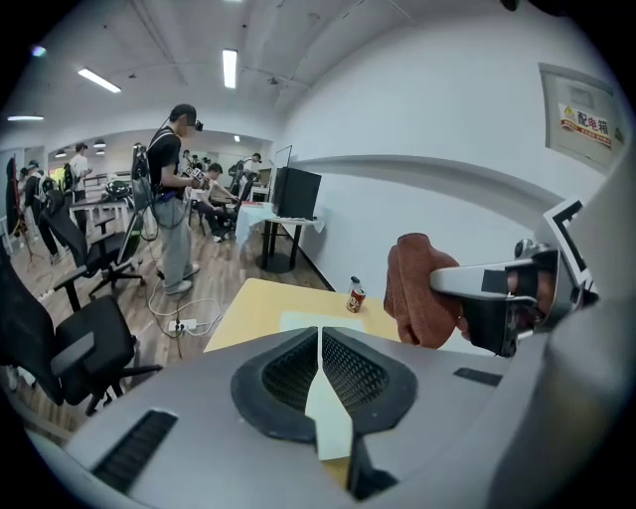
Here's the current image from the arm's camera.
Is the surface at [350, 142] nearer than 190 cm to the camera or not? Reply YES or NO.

YES

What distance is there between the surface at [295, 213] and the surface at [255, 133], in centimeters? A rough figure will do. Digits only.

379

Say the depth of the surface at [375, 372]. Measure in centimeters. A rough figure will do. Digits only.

6

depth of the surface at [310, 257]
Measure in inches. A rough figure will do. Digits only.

89

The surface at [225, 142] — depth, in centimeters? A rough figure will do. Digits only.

324

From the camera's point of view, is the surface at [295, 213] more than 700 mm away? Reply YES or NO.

YES

